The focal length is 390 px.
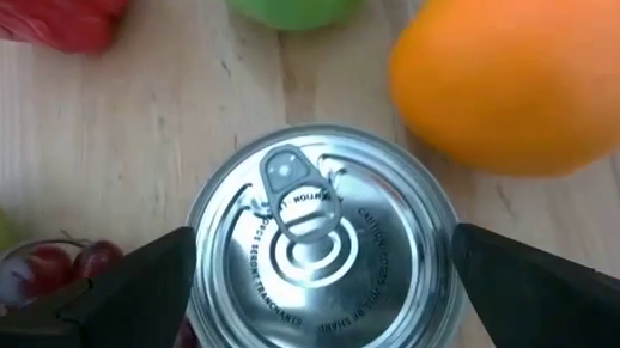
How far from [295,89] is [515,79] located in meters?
0.084

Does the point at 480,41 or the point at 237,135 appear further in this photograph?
the point at 237,135

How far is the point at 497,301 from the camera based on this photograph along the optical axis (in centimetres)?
9.1

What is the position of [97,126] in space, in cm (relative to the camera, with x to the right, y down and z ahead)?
(-9.2, -2.1, 16.2)

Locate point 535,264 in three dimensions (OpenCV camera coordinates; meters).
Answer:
(0.045, 0.018, 0.080)

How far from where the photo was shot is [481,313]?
98 millimetres

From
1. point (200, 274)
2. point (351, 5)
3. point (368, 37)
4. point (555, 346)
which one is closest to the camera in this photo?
point (555, 346)

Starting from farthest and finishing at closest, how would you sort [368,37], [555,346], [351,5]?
[368,37]
[351,5]
[555,346]

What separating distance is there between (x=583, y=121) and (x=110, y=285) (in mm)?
109

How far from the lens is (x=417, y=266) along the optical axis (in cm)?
11.4

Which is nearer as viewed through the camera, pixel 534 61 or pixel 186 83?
pixel 534 61

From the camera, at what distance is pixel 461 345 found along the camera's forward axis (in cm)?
13.9

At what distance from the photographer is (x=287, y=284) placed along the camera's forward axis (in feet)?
0.370

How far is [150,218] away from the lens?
0.154 m

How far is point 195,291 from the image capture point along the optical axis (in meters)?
0.112

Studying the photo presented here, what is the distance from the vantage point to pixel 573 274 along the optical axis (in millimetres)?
76

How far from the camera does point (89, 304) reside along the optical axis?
0.062m

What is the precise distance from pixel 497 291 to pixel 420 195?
0.112ft

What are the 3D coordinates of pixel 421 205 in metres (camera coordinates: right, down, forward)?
(0.033, 0.009, 0.117)

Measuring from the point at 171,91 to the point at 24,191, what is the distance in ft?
0.257

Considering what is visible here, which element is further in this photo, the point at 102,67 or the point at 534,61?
the point at 102,67

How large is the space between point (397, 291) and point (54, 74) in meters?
0.171

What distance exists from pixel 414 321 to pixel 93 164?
13.9 cm
